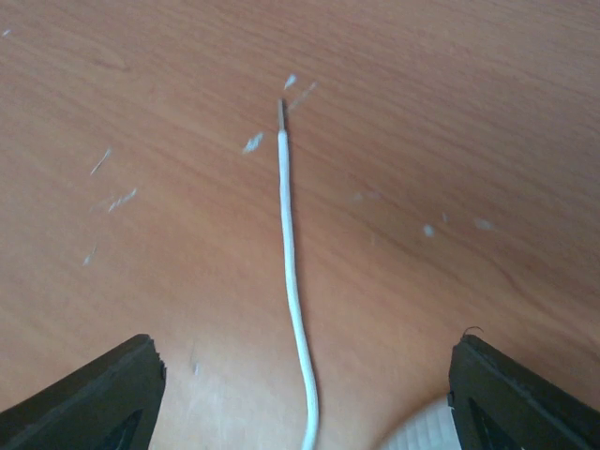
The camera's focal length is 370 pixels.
**The worktop @ 468,131 — depth?**
Around 17.4 cm.

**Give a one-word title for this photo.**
Wire

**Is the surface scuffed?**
Yes, it has pale marks.

**Depth-wise, which is further back, the surface at 336,279 or the surface at 156,399?**
The surface at 336,279 is further away.

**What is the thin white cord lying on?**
The thin white cord is lying on a brown wood-grain surface.

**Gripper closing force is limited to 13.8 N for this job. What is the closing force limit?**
The closing force limit is 13.8 N.

**Say the depth of the surface at 190,332.**
19.4 cm.

